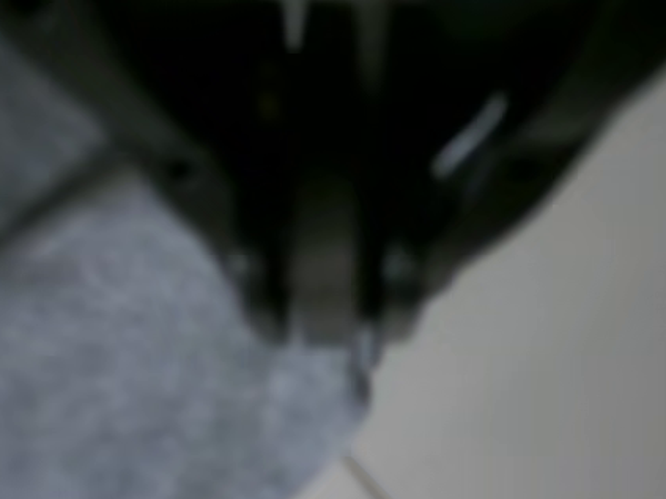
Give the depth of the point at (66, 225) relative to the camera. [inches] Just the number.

9.1

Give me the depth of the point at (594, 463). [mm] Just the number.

239

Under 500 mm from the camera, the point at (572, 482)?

yes

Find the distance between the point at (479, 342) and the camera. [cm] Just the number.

23.6

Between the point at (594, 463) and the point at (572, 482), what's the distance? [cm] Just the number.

0.9

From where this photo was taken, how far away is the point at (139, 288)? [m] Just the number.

0.234

